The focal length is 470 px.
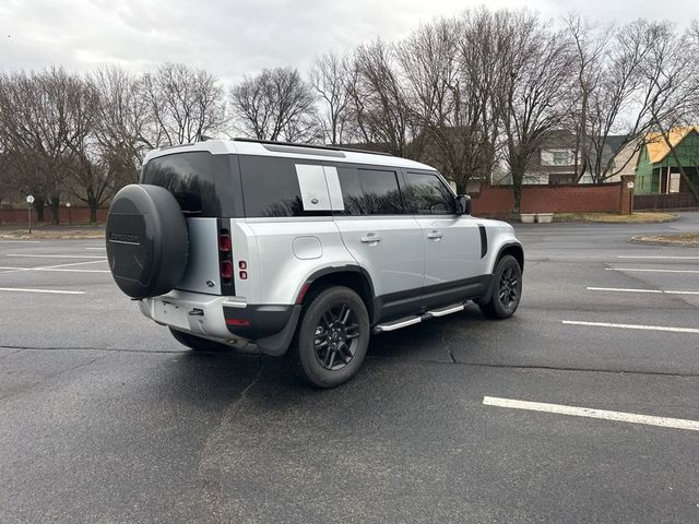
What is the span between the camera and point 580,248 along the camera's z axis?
52.5 ft

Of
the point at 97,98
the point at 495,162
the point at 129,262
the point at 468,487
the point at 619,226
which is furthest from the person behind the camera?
the point at 97,98

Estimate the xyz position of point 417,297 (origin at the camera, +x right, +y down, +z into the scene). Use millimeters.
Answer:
(720, 375, 4930)

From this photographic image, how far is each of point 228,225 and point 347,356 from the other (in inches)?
63.7

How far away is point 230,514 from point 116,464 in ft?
3.20

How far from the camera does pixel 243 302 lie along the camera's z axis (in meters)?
3.54

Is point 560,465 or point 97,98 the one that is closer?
point 560,465

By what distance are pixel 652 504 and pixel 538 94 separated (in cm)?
3102

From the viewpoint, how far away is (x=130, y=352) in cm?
529

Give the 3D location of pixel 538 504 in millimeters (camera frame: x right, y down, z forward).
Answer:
(1020, 1309, 2516)

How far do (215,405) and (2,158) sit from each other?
42.5m

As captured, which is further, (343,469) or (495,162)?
(495,162)

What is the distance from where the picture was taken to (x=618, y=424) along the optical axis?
3.38m

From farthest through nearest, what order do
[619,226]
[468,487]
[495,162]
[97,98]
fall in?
[97,98] → [495,162] → [619,226] → [468,487]

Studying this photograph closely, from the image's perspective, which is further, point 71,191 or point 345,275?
point 71,191

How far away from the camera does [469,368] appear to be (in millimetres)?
4523

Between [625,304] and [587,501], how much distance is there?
5.64 metres

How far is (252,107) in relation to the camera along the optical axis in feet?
164

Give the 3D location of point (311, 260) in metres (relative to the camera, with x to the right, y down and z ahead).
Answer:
(-0.31, -0.01, 3.82)

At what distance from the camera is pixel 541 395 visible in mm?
3877

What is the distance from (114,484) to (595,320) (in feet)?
19.4

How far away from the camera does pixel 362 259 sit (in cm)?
424

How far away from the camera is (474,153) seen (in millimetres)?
30156
